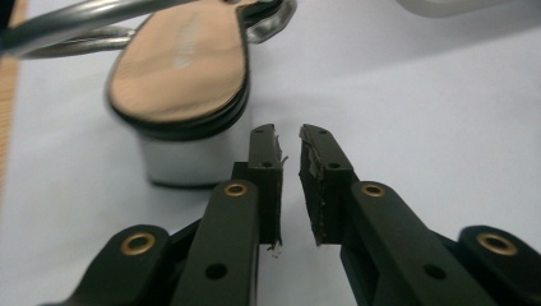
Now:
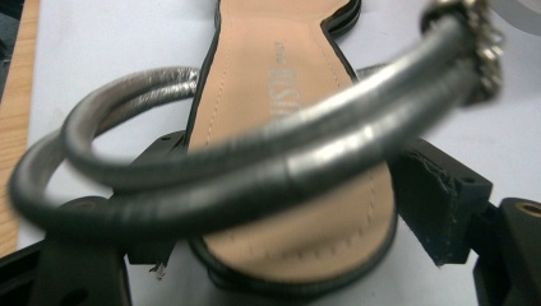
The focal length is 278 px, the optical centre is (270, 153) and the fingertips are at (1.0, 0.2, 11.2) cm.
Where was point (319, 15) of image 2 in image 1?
[240, 1]
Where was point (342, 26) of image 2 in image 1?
[263, 14]
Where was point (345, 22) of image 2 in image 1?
[265, 11]
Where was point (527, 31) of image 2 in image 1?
[420, 14]
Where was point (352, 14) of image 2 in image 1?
[275, 3]
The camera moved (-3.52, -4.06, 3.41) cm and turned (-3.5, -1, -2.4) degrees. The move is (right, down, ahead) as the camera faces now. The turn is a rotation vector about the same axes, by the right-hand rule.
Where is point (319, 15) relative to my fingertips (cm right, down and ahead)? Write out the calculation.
In image 1: (240, 1)
Lens distortion: small
Without the rotation = (240, 1) rotated by (3.5, 1, 2.4) degrees = (251, -23)
Disparity in x = 251 - 319 = -68 px
Pixels from centre = 251 - 270 = -19 px
Depth = (focal length * move right - pixels from centre * move ahead) / disparity = (278 * (-3.52) - (-19) * 3.41) / (-68) = (-978.56 - (-64.79)) / (-68) = -913.77 / (-68) = 13.4 cm
Right of the camera = (x - centre x) * depth / focal length = (319 - 270) * 13.4 / 278 = 2.4 cm
Down from the camera = (y - centre y) * depth / focal length = (15 - 153) * 13.4 / 278 = -6.7 cm
From the fingertips = (right, down, depth) - fingertips = (2.4, -6.7, 13.4) - (1.0, 0.2, 11.2) = (1.4, -6.9, 2.2) cm
Between the fingers? no
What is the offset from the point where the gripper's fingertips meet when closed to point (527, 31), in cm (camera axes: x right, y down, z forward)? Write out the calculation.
In image 1: (420, 14)
Lens distortion: small
Without the rotation = (420, 14) rotated by (3.5, 1, 2.4) degrees = (438, -3)
Disparity in x = 438 - 527 = -89 px
Pixels from centre = 438 - 270 = 168 px
Depth = (focal length * move right - pixels from centre * move ahead) / disparity = (278 * (-3.52) - 168 * 3.41) / (-89) = (-978.56 - 572.88) / (-89) = -1551.44 / (-89) = 17.4 cm
Right of the camera = (x - centre x) * depth / focal length = (527 - 270) * 17.4 / 278 = 16.1 cm
Down from the camera = (y - centre y) * depth / focal length = (31 - 153) * 17.4 / 278 = -7.6 cm
From the fingertips = (right, down, depth) - fingertips = (16.1, -7.6, 17.4) - (1.0, 0.2, 11.2) = (15.1, -7.8, 6.2) cm
Between the fingers? no
